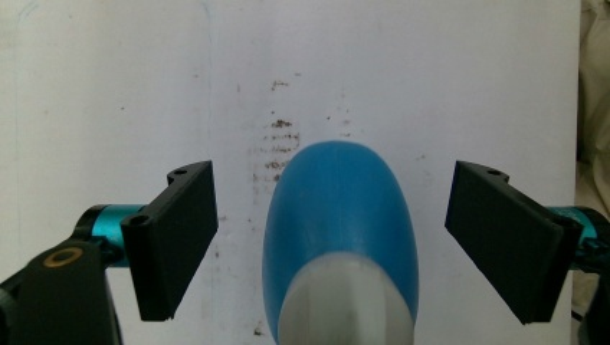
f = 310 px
Looking at this photo, what's the depth of the spot at pixel (x=497, y=319)? A rough figure will do.
=> 255 mm or so.
Looking at this photo, what's the depth of the spot at pixel (x=173, y=85)? A rough figure will do.
=> 266 mm or so.
Looking at this photo, what's the depth of the spot at pixel (x=194, y=292)? A rough figure will do.
=> 269 mm or so.
Looking at this photo, what's the depth of the spot at pixel (x=463, y=143)? A rough figure will do.
=> 254 mm or so.
Looking at this photo, what's the depth of the spot at pixel (x=376, y=213)? A rough figure will do.
=> 97 mm or so.
Looking at this photo, what's the depth of the spot at pixel (x=212, y=144)? A rough figure will do.
=> 265 mm or so.
